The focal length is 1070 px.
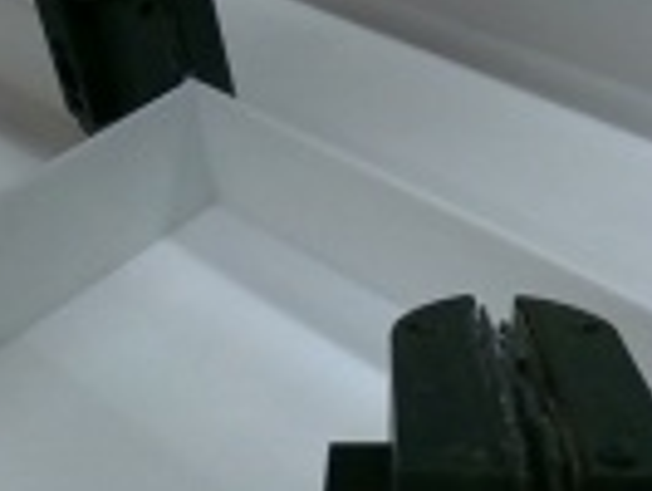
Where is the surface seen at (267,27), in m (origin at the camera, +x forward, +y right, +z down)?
(0.240, -0.012, -0.048)

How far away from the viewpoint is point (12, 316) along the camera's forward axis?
0.17 m

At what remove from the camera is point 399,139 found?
0.671 feet

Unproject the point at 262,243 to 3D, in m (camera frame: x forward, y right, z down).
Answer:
(0.178, -0.010, 0.000)

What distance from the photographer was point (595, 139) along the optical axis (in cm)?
19.9

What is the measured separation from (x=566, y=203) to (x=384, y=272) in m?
0.04

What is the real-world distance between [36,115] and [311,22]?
2.48 inches

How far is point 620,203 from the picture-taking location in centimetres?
18.4

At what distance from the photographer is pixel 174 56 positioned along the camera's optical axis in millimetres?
177

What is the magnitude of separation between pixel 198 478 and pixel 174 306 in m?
0.04

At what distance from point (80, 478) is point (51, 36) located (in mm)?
70

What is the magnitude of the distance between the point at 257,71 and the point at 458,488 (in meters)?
0.17

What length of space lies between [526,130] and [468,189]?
0.84 inches

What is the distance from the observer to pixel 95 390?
157 millimetres

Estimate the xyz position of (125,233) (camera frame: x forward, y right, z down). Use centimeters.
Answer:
(17.5, -3.2, -0.2)

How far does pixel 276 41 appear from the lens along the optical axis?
0.23m

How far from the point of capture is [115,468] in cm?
14.6

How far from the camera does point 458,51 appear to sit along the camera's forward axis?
0.732ft
